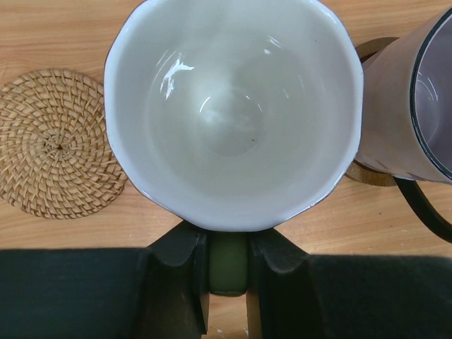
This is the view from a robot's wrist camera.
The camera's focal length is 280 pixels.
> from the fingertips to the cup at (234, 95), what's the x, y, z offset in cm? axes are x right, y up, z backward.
(0.3, 5.1, 3.0)
